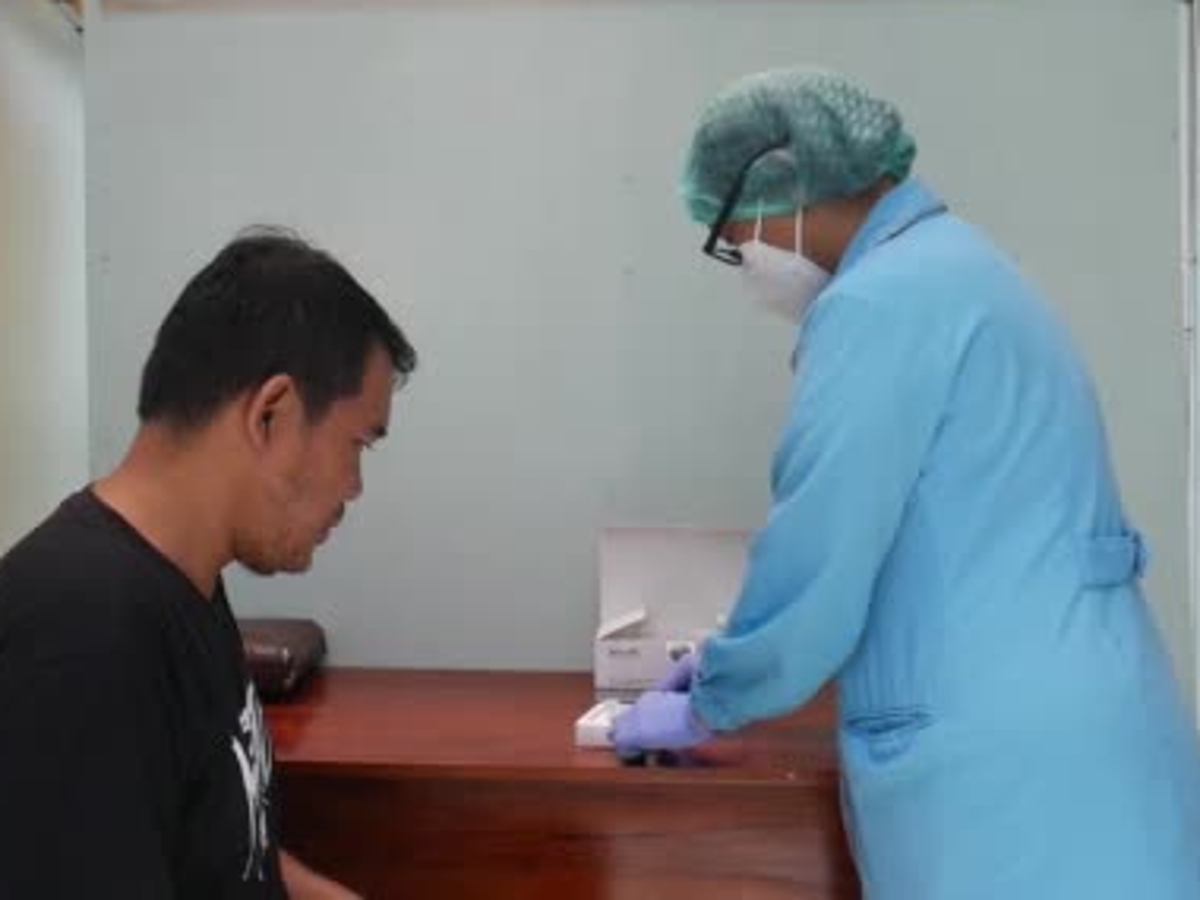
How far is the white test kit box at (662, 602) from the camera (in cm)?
188.6
